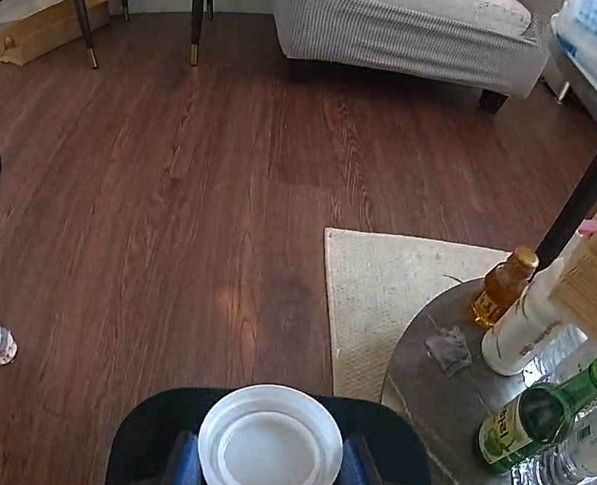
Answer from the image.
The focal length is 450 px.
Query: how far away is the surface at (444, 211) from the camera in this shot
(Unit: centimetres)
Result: about 88.6 cm
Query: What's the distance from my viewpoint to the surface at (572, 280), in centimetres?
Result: about 28.4 cm
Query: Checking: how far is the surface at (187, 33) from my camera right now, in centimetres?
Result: about 132.8 cm
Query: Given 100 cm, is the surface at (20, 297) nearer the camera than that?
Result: yes
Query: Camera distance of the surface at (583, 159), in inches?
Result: about 46.4 in
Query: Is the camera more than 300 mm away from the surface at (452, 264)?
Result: yes
